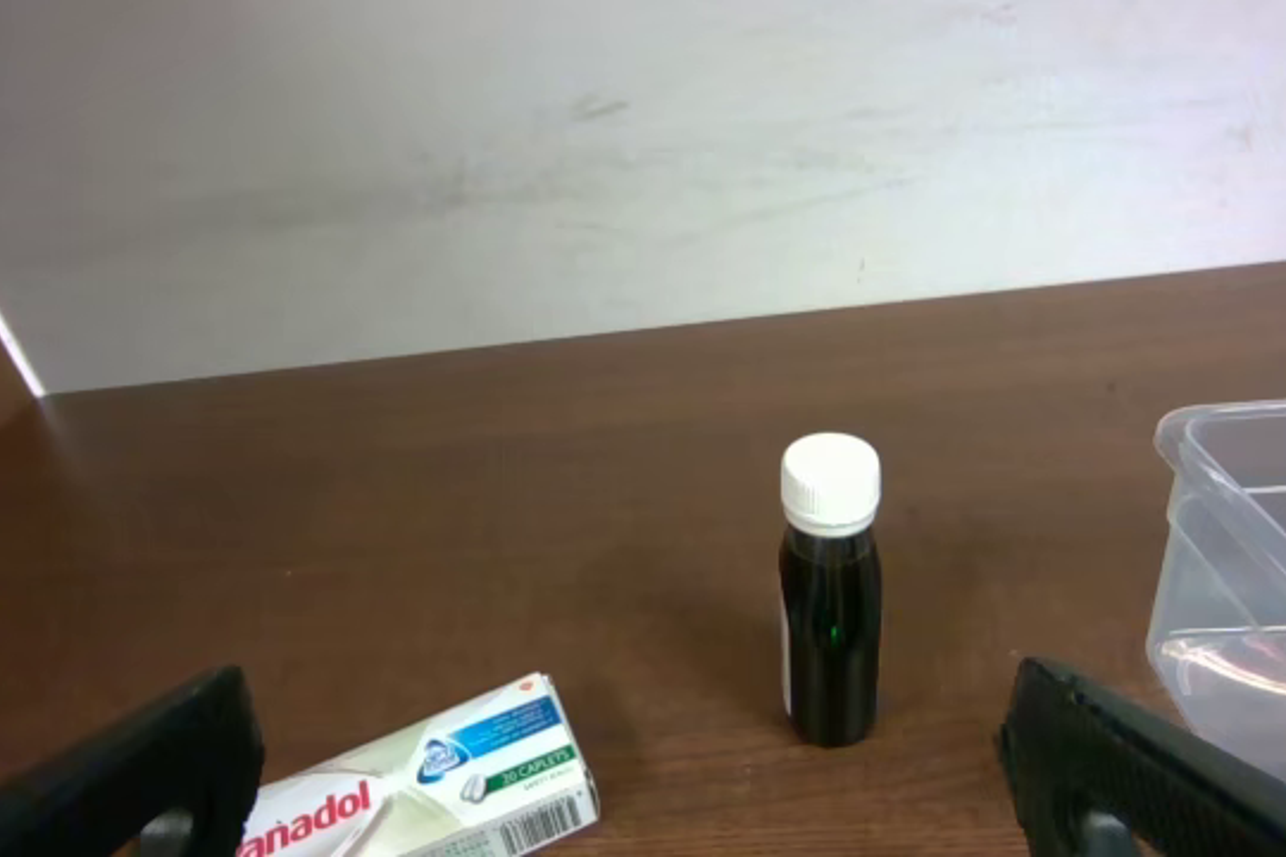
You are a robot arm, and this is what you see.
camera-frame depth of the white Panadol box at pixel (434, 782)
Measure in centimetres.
25.2 cm from the camera.
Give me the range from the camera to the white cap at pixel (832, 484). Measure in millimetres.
About 233 mm from the camera.
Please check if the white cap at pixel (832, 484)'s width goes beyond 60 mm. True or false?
false
